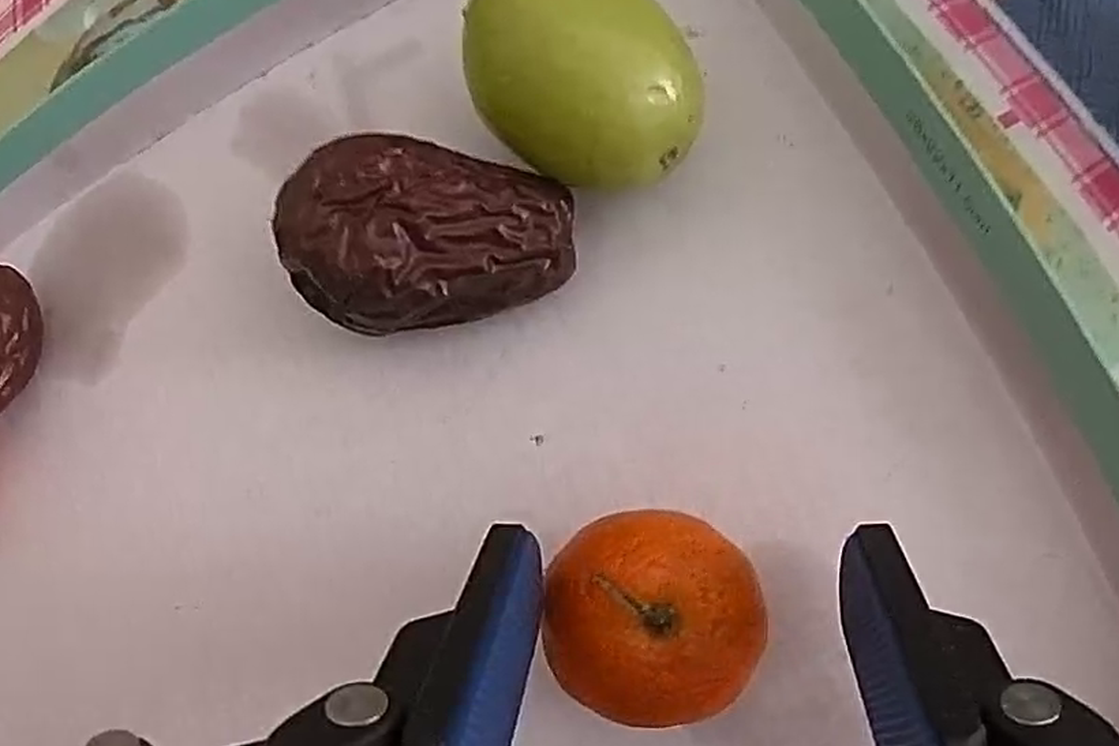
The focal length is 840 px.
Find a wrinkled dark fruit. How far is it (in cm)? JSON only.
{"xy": [396, 229], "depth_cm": 13.3}
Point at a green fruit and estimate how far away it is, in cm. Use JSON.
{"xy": [577, 70], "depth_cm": 13.4}
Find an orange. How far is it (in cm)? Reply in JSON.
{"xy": [654, 604], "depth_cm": 11.5}
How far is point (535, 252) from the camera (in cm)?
14.4
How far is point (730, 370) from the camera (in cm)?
15.3
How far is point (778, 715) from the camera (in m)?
0.136
